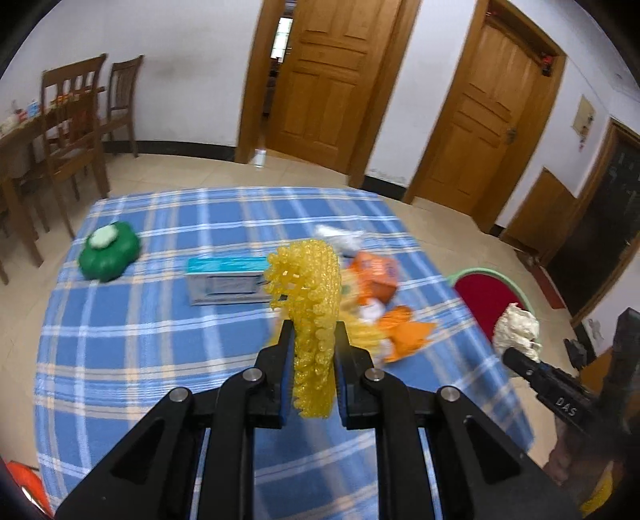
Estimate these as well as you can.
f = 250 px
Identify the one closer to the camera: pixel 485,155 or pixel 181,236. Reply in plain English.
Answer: Pixel 181,236, by the look of it.
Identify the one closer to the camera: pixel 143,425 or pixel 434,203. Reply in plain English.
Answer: Pixel 143,425, by the look of it.
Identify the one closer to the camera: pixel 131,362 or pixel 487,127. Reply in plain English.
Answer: Pixel 131,362, by the look of it.
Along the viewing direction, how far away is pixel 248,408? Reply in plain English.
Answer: Close to 62 mm.
